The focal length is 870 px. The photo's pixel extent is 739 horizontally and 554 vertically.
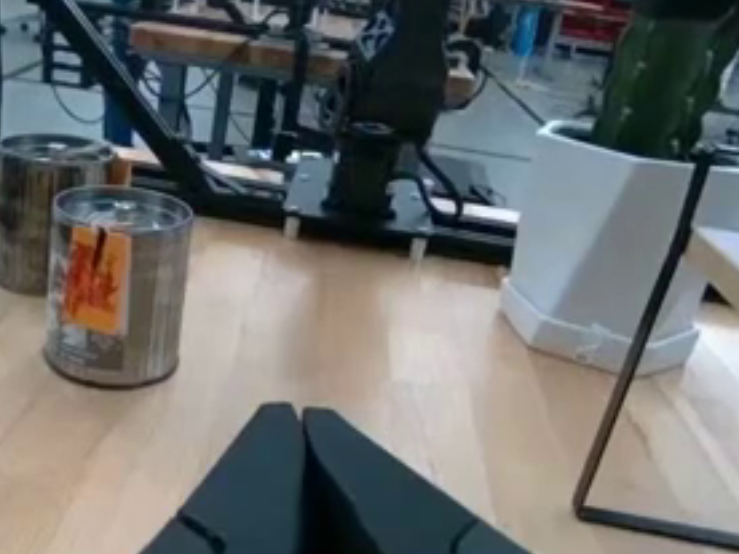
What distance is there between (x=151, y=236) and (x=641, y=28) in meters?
0.339

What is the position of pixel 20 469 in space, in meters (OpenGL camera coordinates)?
(-0.157, -0.086, -0.367)

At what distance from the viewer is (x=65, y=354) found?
443 mm

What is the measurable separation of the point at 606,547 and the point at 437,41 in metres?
0.410

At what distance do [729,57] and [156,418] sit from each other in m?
0.404

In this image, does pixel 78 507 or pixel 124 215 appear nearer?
pixel 78 507

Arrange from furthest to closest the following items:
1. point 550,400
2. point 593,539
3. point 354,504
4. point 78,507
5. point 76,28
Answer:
point 76,28 > point 550,400 > point 593,539 > point 78,507 > point 354,504

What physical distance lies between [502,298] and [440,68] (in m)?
0.185

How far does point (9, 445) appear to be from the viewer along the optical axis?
15.04 inches

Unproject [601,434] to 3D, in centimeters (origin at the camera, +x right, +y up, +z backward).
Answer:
(10.3, -7.3, -41.8)

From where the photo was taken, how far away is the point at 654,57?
0.568 m

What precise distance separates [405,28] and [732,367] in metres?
0.338

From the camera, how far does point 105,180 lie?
21.48 inches

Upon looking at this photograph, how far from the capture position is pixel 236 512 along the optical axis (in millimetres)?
74

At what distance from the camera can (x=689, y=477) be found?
0.491 m

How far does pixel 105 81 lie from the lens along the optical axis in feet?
2.328

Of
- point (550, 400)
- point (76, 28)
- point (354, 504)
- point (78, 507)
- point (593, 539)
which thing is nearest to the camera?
point (354, 504)

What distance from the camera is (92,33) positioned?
70.6 cm

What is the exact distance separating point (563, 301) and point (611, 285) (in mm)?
32

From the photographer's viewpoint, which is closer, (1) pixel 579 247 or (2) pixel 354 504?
(2) pixel 354 504

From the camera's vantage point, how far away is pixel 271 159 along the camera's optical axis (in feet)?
3.057

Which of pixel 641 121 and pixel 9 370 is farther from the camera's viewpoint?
pixel 641 121

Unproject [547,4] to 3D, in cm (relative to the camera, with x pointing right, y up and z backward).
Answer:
(70.7, 112.3, -376.3)
